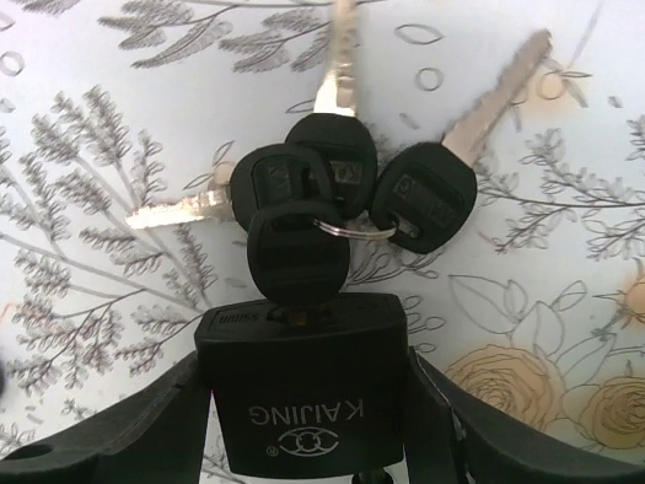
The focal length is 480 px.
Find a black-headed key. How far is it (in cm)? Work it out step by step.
Location: (299, 263)
Opposite edges: (291, 201), (305, 305)
Size in pixels = sqrt((305 - 291)^2 + (305 - 201)^2) = 105 px
Actual size: about 2.7 cm
Depth = focal length * actual size / size in pixels = 480 * 2.7 / 105 = 12.3 cm
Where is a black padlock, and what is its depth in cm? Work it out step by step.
Location: (306, 381)
Opposite edges: (214, 395), (404, 379)
Size in pixels = sqrt((404 - 214)^2 + (395 - 379)^2) = 191 px
Actual size: about 5.1 cm
Depth = focal length * actual size / size in pixels = 480 * 5.1 / 191 = 12.8 cm
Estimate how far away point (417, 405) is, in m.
0.119
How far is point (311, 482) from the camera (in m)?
0.170
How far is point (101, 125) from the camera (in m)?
0.138
